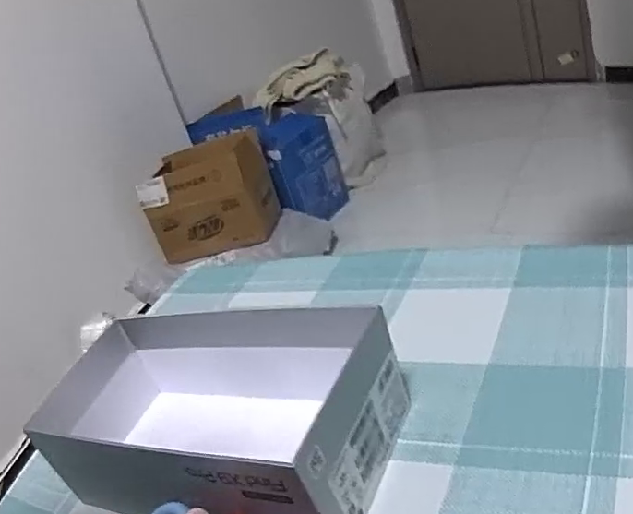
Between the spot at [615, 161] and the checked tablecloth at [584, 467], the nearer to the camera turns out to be the checked tablecloth at [584, 467].
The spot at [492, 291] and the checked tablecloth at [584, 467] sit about 6.1 inches from each other.
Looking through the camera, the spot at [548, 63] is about 90.1 inches away.
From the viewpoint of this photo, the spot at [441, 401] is 10.8 inches away.
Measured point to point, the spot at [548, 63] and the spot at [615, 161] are 40.8 inches apart.
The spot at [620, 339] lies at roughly 10.7 inches from the camera.
